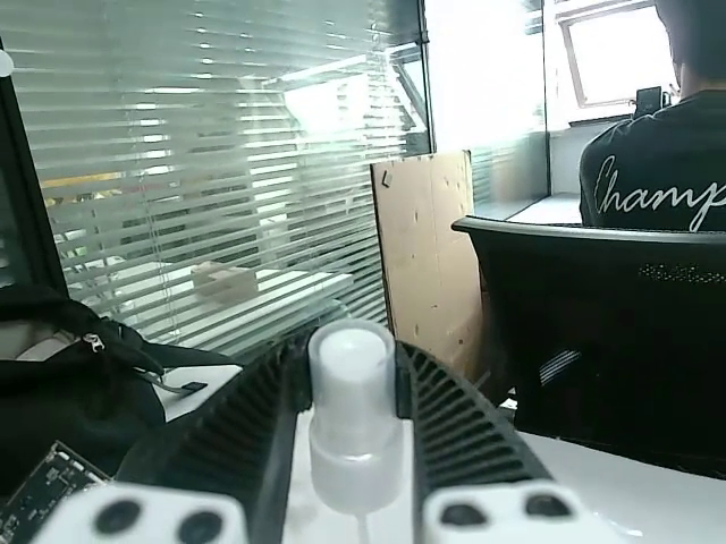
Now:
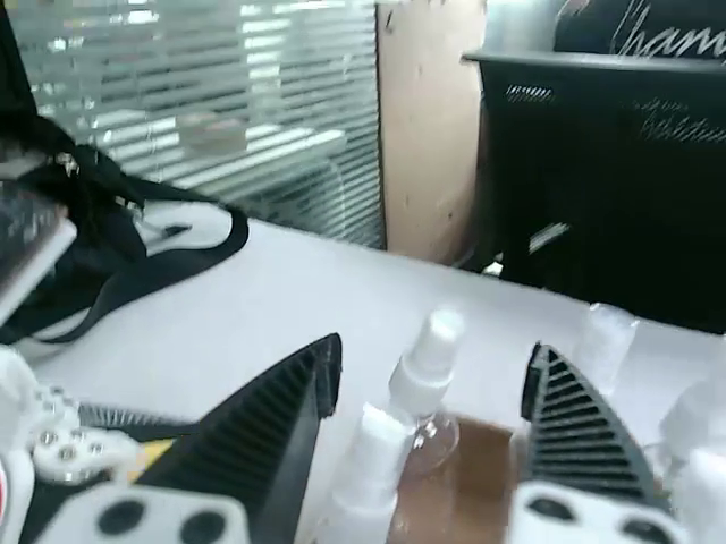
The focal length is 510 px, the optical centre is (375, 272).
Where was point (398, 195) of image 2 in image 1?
[409, 328]
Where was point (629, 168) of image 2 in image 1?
[624, 312]
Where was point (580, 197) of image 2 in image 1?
[583, 339]
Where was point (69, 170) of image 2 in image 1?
[95, 347]
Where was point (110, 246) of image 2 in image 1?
[132, 417]
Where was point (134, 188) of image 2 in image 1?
[154, 357]
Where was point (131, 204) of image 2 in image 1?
[150, 373]
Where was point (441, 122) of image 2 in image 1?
[444, 256]
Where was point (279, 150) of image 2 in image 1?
[290, 295]
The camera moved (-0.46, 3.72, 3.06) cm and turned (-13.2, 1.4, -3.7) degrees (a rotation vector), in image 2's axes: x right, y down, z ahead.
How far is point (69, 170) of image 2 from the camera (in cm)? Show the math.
Match in image 1: (95, 347)
Lens distortion: small
Corrected for the turn = (95, 347) rotated by (13.2, -1.4, 3.7) degrees = (79, 210)
Parallax in y = 210 - 170 = 40 px
Pixels from centre = 210 - 272 = -62 px
Depth = (focal length * move down - pixels from centre * move ahead) / parallax = (510 * 3.72 - (-62) * 3.06) / 40 = (1897.2 - (-189.72)) / 40 = 2086.92 / 40 = 52.2 cm
